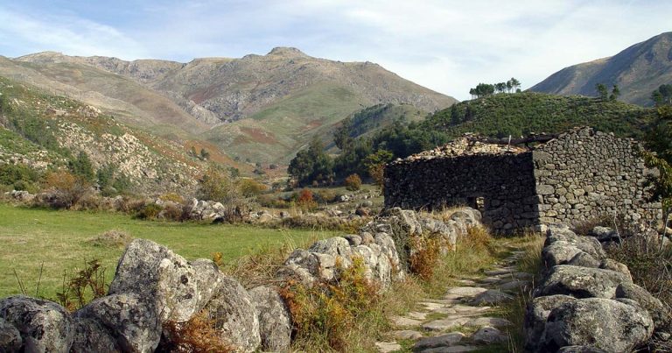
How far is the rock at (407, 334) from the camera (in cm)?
661.7
